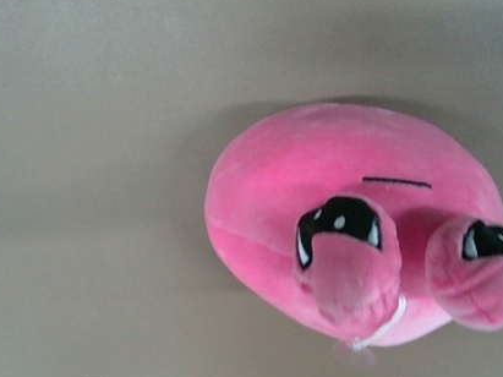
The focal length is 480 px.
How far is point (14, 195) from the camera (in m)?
0.367
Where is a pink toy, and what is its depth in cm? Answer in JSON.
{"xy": [351, 214], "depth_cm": 20.0}
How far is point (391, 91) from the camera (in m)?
0.341
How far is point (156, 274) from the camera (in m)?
0.399
